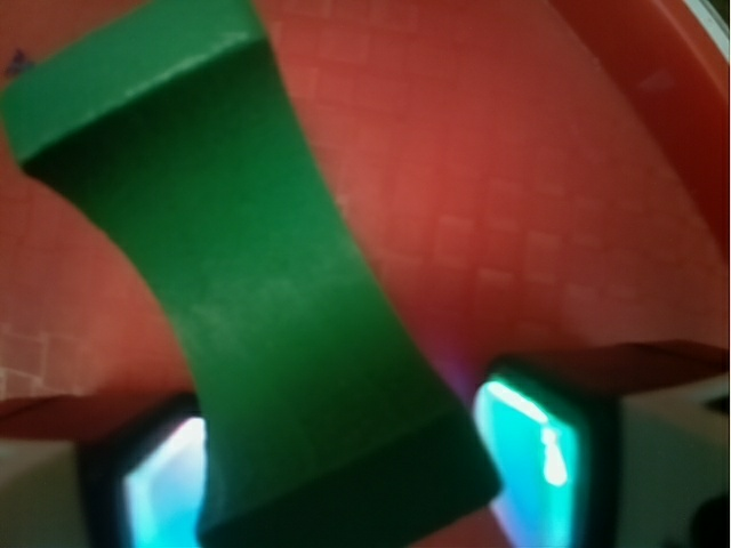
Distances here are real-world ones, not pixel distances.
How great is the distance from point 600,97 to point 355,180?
0.05 m

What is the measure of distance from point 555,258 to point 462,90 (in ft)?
0.12

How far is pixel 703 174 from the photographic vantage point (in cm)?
6.6

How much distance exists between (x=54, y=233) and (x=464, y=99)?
3.22 inches

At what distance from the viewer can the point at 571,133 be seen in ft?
0.23

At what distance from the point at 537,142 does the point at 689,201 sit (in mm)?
35

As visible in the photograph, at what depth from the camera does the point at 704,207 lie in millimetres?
68

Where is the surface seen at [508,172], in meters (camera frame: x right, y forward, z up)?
(0.030, 0.070, 0.020)

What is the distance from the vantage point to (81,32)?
0.228 ft

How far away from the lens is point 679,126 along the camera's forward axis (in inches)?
2.56

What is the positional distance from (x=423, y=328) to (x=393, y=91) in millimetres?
45

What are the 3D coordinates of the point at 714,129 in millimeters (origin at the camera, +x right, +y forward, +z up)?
(67, 60, 27)

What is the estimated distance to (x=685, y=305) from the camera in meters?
0.07

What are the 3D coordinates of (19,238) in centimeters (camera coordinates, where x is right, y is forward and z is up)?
(-6.3, 6.7, 0.8)

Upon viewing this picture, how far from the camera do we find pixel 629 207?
70mm

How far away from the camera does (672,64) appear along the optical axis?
0.199ft

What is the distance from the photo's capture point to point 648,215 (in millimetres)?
70
